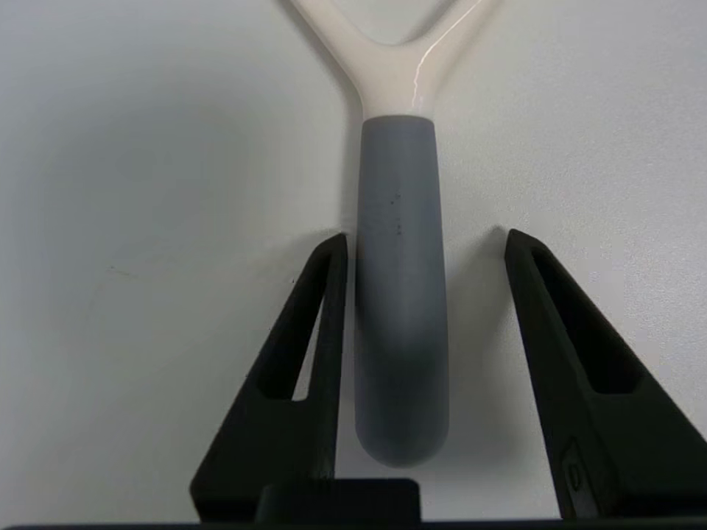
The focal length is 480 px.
Does the camera see the peeler near (398, 280) from a shorter distance than the counter near (101, 220)?
Answer:
Yes
Tell me how far into the scene the spot at (275, 191) sits, measured from the camera. [cm]
Answer:
13.3
Need depth of the spot at (294, 73) from the camera. [cm]
Answer:
13.0
What's the as-the-crow-flies distance from the peeler near (398, 280) to the spot at (465, 246)? [cm]
Answer:
2.2
How much is the distance from the spot at (294, 73) to the spot at (139, 205)? [cm]
Answer:
5.7
I want to know how far the counter near (101, 220) is from the spot at (275, 191). [cm]
Answer:
5.1
How far does the camera sit from the spot at (269, 239)? [cm]
Answer:
13.4
